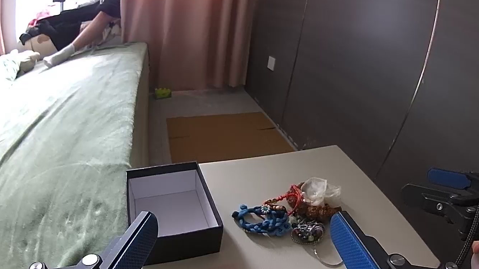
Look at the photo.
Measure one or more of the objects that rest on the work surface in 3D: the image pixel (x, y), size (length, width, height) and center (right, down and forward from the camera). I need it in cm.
- blue braided bracelet: [276, 222]; [8.1, 3.9, 2.3]; [3.1, 11.6, 28.7] cm

